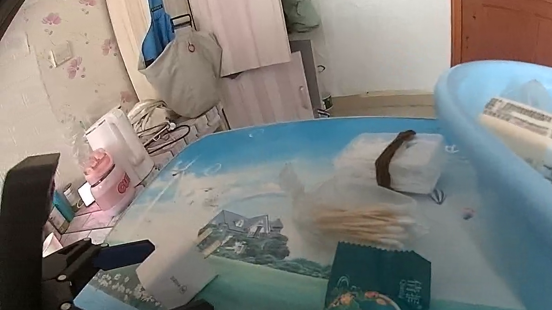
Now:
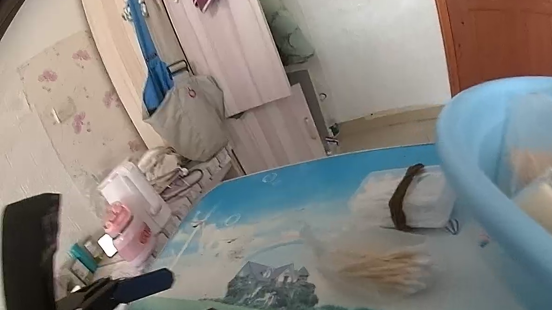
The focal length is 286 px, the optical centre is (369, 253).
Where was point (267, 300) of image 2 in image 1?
[236, 249]
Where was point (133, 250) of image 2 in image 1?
[110, 200]
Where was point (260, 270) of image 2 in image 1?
[233, 219]
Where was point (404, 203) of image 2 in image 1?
[391, 165]
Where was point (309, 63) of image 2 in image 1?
[312, 33]
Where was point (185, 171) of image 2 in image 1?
[172, 126]
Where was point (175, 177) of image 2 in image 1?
[162, 131]
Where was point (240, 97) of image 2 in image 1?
[238, 58]
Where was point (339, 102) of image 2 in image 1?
[337, 76]
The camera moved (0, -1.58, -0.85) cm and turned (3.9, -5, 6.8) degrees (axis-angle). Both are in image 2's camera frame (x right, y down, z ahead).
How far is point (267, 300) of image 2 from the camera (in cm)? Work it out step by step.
Match in image 1: (236, 249)
Lens distortion: too large to triangulate
Estimated depth: about 21.0 cm
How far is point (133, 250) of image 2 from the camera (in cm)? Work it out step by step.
Match in image 1: (110, 200)
Lens distortion: too large to triangulate
Estimated depth: about 51.6 cm
